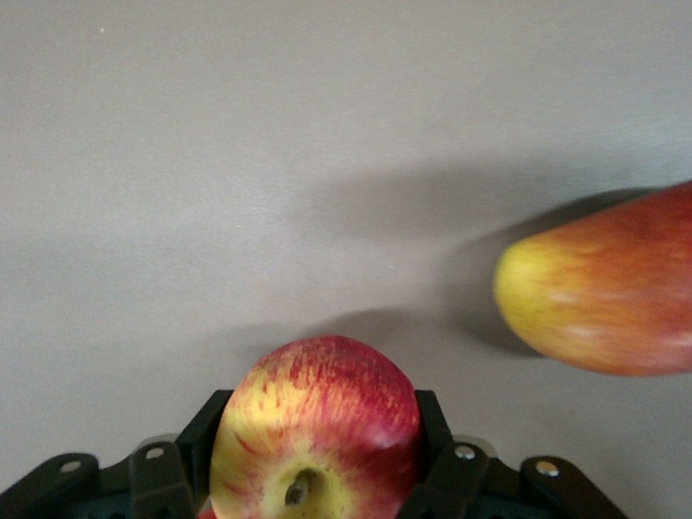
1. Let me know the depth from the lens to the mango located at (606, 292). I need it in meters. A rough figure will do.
0.14
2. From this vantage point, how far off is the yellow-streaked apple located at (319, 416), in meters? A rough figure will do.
0.12
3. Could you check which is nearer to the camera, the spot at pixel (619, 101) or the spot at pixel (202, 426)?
spot at pixel (202, 426)
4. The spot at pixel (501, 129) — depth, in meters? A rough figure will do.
0.18
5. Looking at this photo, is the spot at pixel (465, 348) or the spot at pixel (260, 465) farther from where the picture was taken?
spot at pixel (465, 348)
